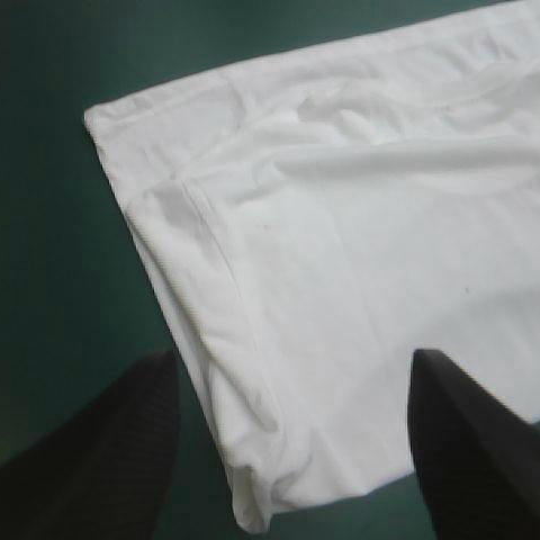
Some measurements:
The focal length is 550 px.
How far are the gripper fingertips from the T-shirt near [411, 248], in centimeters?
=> The separation between the fingertips and the T-shirt near [411, 248] measures 31.4cm.
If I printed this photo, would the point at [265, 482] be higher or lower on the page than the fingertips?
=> The point at [265, 482] is lower in the photo.
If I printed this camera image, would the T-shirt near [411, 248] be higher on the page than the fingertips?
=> Yes.
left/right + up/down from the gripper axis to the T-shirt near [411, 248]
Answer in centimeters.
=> To center the T-shirt near [411, 248] on the tool axis, the gripper moves 9.0cm to the right and 8.1cm down.
